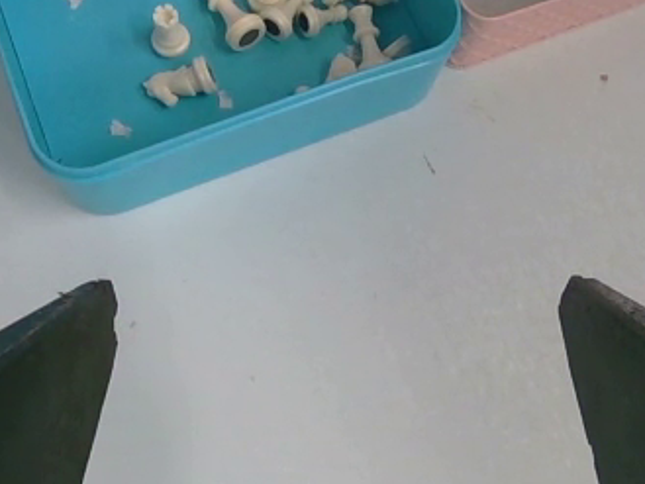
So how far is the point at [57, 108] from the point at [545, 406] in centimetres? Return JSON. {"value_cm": 25.7}
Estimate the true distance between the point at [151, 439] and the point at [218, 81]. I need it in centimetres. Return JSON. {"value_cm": 16.2}
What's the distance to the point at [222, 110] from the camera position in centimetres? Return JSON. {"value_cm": 35.3}
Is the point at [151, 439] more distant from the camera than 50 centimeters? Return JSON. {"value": false}
